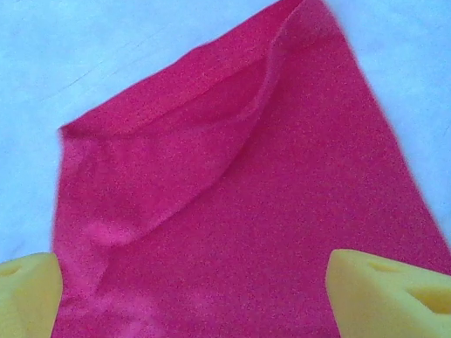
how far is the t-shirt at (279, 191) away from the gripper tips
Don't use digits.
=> One hundred millimetres.
